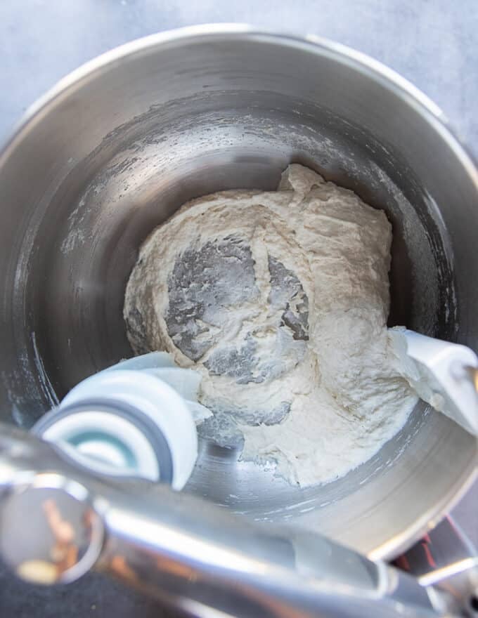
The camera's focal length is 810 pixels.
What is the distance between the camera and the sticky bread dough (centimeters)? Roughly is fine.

51 cm

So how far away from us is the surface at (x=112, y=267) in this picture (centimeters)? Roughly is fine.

51 cm

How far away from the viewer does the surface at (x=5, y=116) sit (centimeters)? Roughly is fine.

48 cm

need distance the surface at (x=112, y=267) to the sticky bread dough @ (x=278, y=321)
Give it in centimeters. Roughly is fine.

11 cm

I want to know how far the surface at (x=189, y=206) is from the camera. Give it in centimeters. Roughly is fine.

51 cm

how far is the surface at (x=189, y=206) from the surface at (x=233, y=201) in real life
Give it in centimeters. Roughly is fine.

3 cm

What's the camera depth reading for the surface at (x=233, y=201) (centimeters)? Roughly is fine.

51 cm

